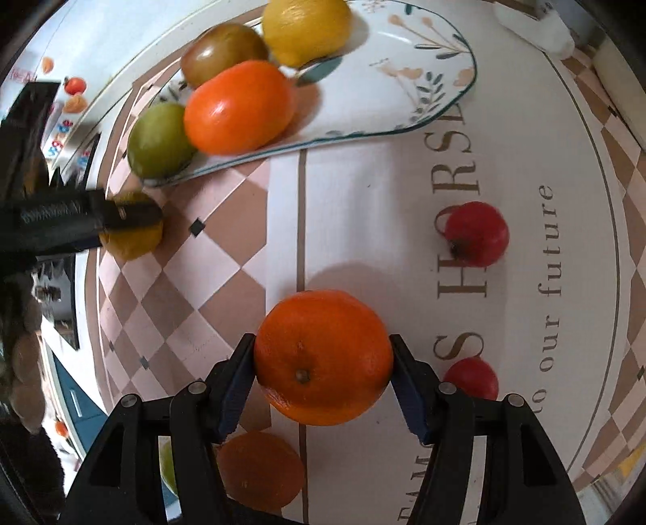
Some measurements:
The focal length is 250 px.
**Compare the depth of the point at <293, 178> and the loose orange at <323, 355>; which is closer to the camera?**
the loose orange at <323, 355>

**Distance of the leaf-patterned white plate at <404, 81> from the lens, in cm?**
Maybe 11.4 centimeters.

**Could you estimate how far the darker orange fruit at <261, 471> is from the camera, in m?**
0.101 meters from the camera.

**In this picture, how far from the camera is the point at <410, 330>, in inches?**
Estimated at 4.8 inches.

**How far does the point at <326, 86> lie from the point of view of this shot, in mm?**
Maybe 130 millimeters.

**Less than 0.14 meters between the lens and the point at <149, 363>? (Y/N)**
N

